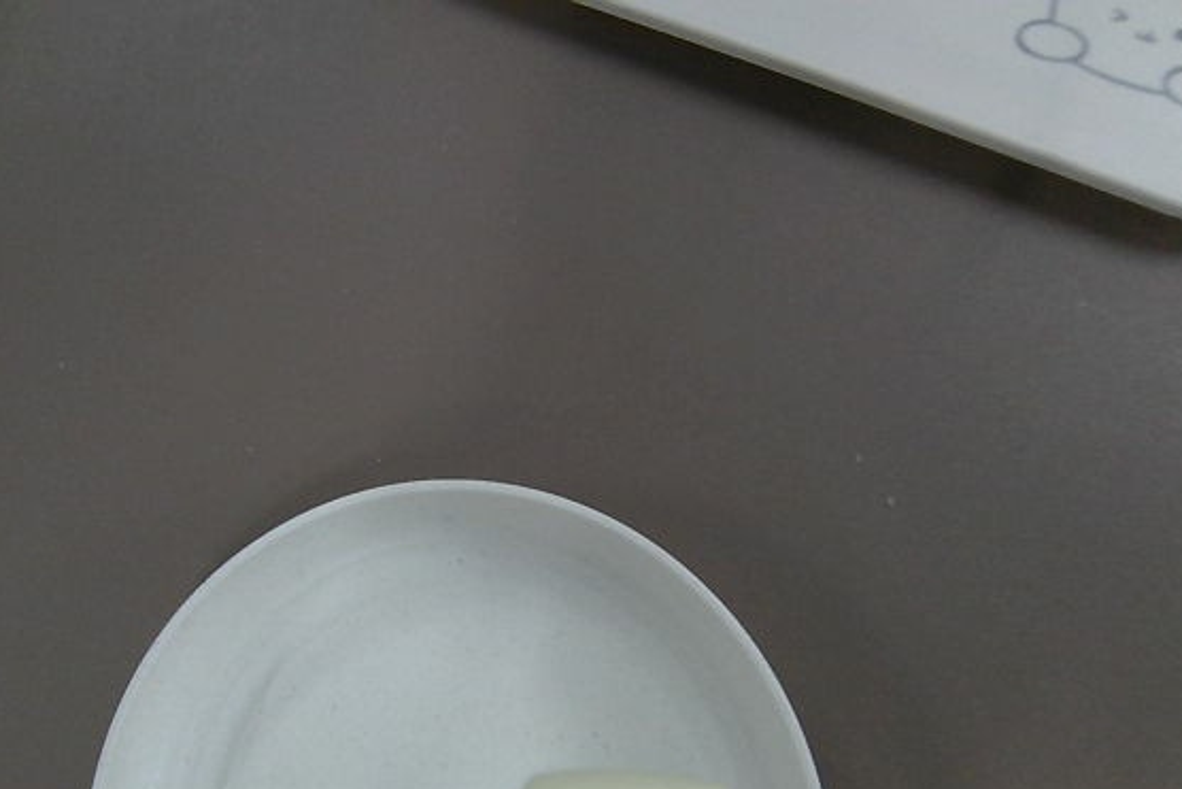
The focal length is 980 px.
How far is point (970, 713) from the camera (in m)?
0.26
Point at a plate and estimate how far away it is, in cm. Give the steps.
Position in the image: (332, 728)
Endpoints: (105, 750), (806, 750)
Span in the image = 806 − 105 = 701 px
Actual span ≈ 18.7 cm
Distance = focal length × actual span / span in the image = 980 × 18.7 / 701 = 26.1 cm
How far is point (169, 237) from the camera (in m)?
0.33
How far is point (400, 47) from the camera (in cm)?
32.9
